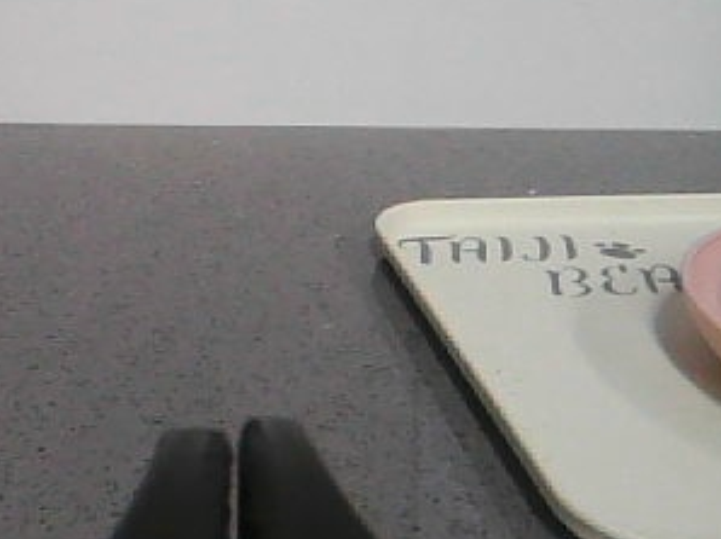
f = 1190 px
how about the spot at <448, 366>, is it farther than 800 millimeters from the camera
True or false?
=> False.
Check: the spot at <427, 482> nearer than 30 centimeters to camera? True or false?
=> False.
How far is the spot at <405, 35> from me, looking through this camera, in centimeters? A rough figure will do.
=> About 72 centimeters.
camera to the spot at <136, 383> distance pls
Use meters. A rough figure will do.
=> About 0.40 meters.
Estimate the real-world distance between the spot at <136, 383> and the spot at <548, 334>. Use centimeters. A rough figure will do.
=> About 16 centimeters.
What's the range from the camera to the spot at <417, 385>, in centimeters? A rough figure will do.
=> About 42 centimeters.
